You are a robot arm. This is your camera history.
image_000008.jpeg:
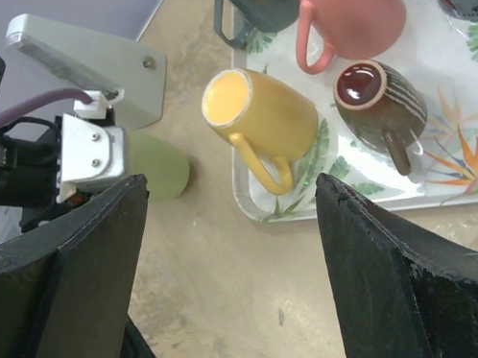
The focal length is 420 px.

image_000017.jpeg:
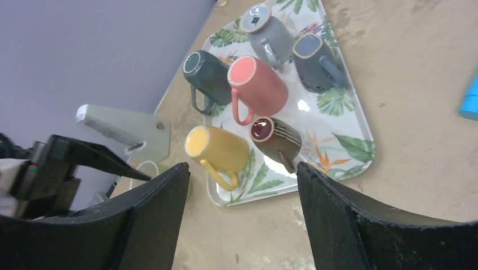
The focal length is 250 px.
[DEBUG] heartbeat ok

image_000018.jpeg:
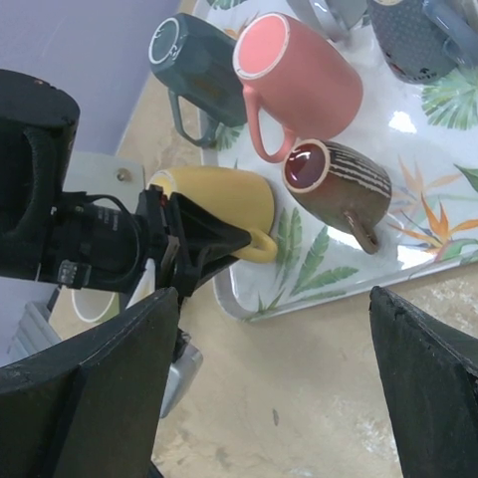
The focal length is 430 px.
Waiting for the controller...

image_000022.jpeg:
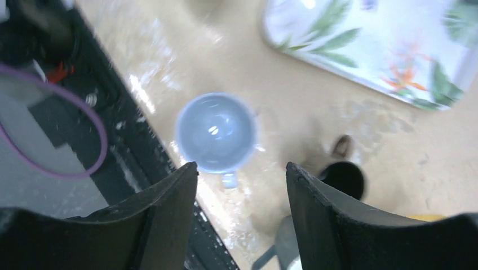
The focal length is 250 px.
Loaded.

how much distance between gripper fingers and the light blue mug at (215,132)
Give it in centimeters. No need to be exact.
About 18 centimetres
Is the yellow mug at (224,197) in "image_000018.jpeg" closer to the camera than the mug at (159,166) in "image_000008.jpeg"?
Yep
